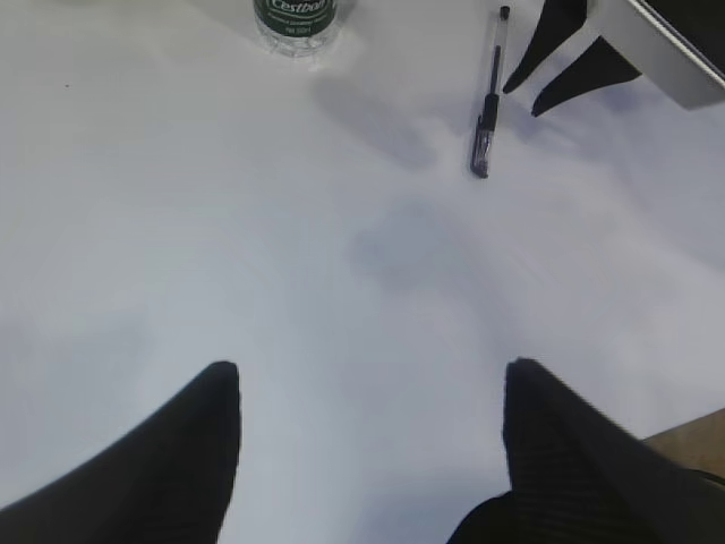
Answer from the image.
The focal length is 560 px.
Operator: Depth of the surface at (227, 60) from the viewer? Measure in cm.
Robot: About 41.0 cm.
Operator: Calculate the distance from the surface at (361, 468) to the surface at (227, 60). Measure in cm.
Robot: They're about 29.7 cm apart.
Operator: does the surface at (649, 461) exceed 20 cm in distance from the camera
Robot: no
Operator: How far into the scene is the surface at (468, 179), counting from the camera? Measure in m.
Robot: Approximately 0.403 m.
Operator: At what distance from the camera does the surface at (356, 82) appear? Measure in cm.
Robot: Depth: 41.6 cm.
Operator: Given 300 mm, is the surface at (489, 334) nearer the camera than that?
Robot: no
